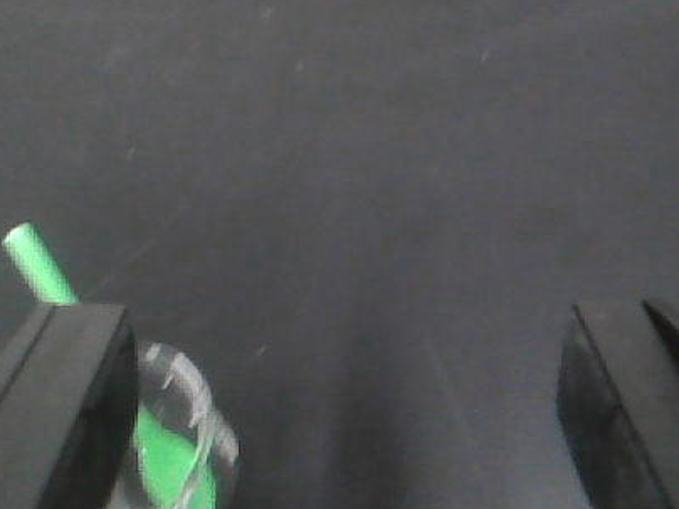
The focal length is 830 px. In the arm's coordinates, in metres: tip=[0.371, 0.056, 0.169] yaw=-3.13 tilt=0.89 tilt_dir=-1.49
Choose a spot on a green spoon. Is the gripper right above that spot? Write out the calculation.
Green spoon: pixel (163, 452)
Spot straight below the gripper: (385, 500)
Offset right in the picture ≈ -0.067 m
Offset up in the picture ≈ 0.010 m
Picture right, in the arm's axes = (cos(yaw), sin(yaw)) = (cos(-3.13), sin(-3.13)) = (-1.000, -0.012)
Picture up, in the arm's axes = (-sin(yaw), cos(yaw)) = (0.012, -1.000)
Move = offset right × picture right + offset up × picture up = -0.067 × (-1.000, -0.012) + 0.010 × (0.012, -1.000) = (0.067, -0.009) m
New position = tip + move = (0.371, 0.056) + (0.067, -0.009) = (0.438, 0.047) m
Distance to move = √(0.067² + (-0.009)²) = 0.068 m
Lined up (within 0.02 m)? 0.068 ≥ 0.02, so no
